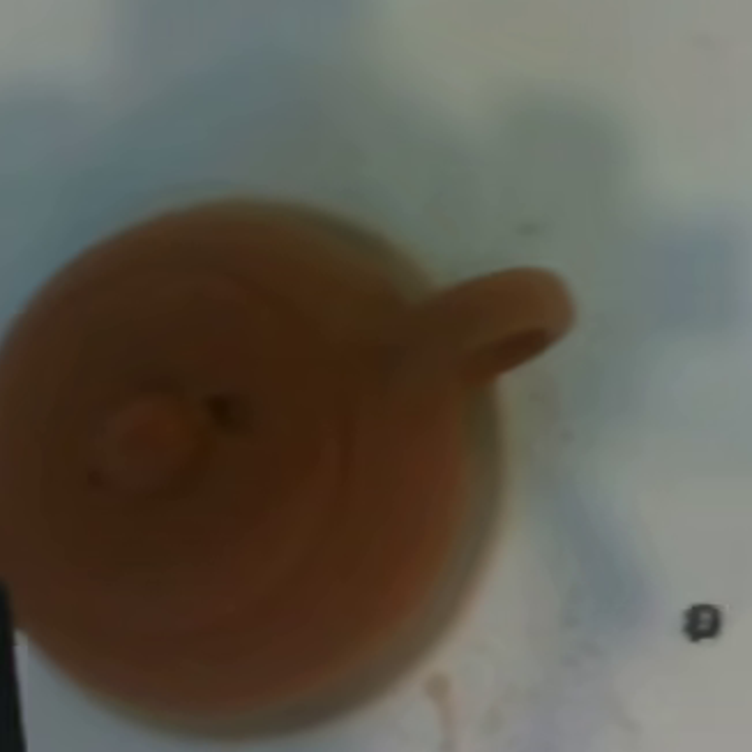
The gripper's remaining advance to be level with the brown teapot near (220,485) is 0.096 m.
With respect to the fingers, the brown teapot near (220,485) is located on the left.
